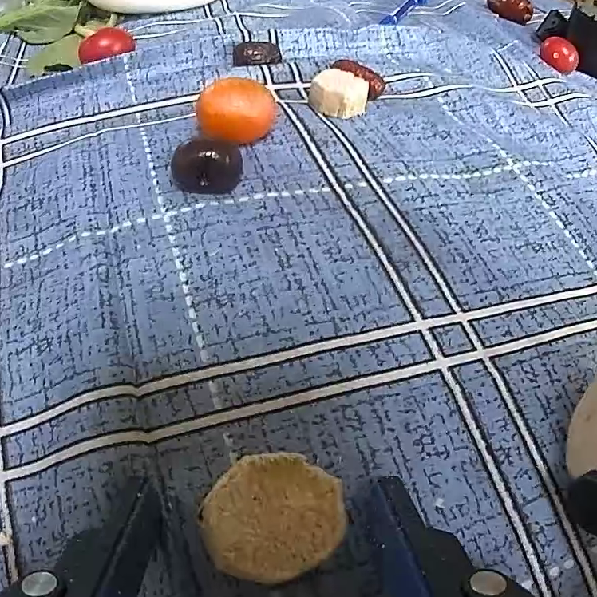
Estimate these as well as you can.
1. If the camera fired its flash, would the round tan chunk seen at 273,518 catch more of that light than the orange seen at 237,107?
Yes
2. If the dark fruit seen at 207,165 were moved to exactly where the round tan chunk is, would it look smaller in the photo?
No
3. If a horizontal line swept down the image from its top edge, which would it touch first, the round tan chunk or the dark fruit seen at 207,165?
The dark fruit
4. In a y-up frame laid over the photo, is the y component of the offset vector from the round tan chunk toward the orange seen at 237,107 negative or positive?
Positive
